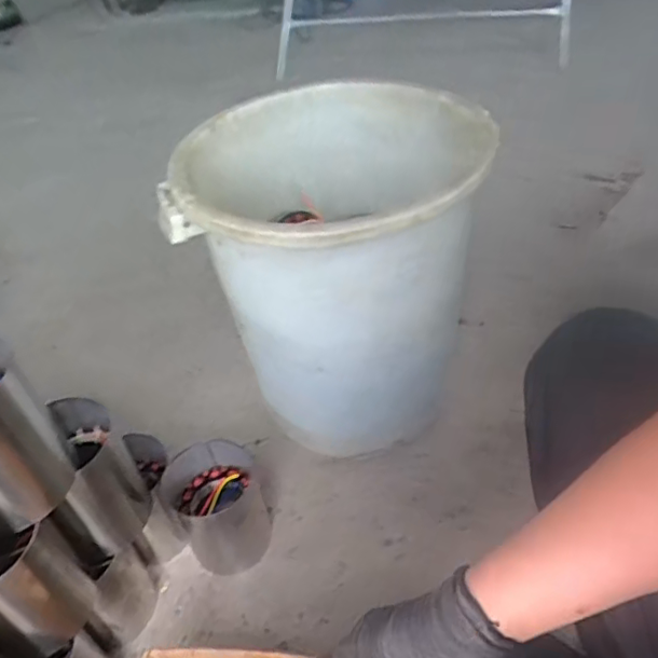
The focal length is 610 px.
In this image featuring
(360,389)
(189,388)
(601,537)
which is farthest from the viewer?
(189,388)

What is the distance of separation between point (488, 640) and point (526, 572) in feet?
0.165

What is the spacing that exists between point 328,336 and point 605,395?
0.344 m

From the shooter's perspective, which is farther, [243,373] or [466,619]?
[243,373]

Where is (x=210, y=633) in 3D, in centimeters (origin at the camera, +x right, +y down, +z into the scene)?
(-16.1, 41.6, 83.5)

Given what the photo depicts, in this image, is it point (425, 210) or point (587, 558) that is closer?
point (587, 558)

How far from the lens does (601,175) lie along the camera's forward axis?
164.0 centimetres

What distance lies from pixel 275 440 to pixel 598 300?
2.382ft

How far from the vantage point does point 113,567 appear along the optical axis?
77.9 centimetres

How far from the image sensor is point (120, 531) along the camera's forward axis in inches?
30.46

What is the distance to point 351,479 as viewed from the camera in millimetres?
976

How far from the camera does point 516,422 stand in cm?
100.9

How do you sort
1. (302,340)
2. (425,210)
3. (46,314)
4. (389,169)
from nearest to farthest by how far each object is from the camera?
(425,210) < (302,340) < (389,169) < (46,314)

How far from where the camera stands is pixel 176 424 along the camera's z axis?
1.187 meters

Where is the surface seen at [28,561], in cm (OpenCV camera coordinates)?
(-31.0, 24.0, 63.0)

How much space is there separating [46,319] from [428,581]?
93.0 centimetres

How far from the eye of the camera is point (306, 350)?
0.801m

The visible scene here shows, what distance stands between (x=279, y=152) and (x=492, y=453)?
1.995 feet

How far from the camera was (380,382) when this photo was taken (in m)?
0.857

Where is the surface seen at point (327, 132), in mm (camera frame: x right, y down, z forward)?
(-3, -306, 950)

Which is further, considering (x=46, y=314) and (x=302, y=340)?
(x=46, y=314)

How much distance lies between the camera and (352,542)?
92.1 cm

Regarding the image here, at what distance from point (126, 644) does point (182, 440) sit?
1.399 feet
